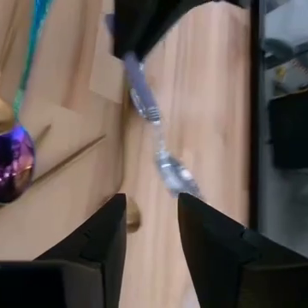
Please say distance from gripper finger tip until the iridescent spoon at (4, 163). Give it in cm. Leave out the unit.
12
